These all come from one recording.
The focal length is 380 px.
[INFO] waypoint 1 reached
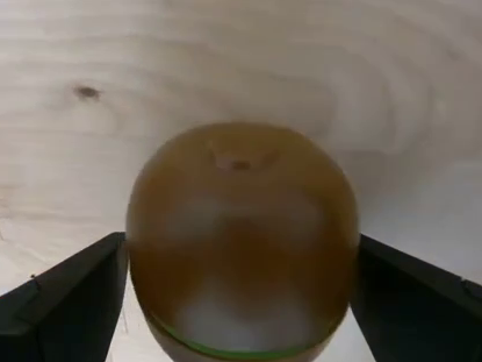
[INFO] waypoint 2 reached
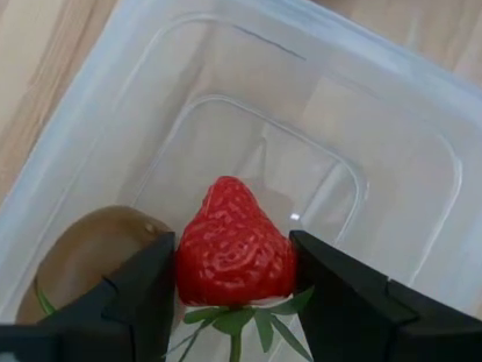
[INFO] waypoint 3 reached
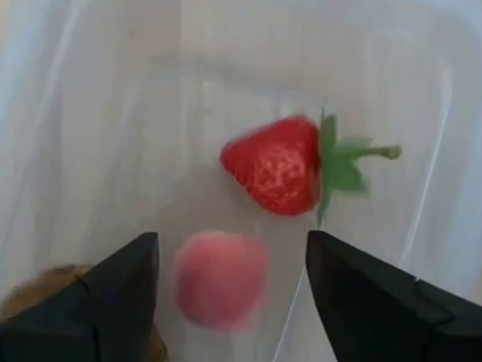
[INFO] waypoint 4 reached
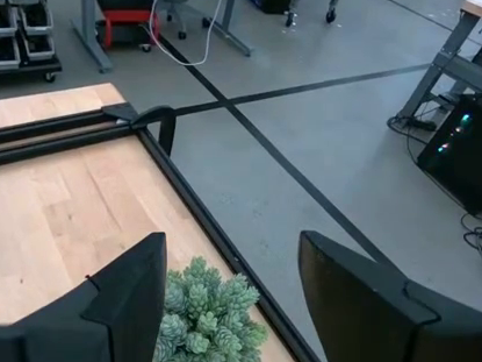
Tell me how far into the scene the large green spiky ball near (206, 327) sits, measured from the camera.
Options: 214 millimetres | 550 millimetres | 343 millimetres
343 millimetres
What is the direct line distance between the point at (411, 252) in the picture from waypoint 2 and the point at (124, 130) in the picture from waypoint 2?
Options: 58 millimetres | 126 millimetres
126 millimetres
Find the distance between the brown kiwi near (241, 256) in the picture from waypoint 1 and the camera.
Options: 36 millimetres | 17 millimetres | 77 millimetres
77 millimetres
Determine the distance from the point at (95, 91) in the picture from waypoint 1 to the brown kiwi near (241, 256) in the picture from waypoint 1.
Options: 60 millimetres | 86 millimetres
60 millimetres
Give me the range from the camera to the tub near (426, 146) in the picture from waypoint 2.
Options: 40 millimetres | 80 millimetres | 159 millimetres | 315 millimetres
159 millimetres
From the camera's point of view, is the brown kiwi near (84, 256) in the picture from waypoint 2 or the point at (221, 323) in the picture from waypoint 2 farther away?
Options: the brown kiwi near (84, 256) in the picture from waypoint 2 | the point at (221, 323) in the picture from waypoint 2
the brown kiwi near (84, 256) in the picture from waypoint 2
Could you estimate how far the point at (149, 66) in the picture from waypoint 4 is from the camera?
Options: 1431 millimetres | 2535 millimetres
2535 millimetres
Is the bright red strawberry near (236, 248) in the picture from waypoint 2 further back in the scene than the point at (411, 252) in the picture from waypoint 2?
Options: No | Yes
No
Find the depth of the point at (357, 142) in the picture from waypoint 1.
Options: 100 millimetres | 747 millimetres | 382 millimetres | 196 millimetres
100 millimetres
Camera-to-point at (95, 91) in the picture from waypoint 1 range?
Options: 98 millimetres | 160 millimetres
98 millimetres
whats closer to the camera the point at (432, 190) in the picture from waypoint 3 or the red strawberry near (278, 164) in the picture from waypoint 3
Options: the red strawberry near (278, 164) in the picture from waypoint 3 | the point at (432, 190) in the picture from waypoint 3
the red strawberry near (278, 164) in the picture from waypoint 3
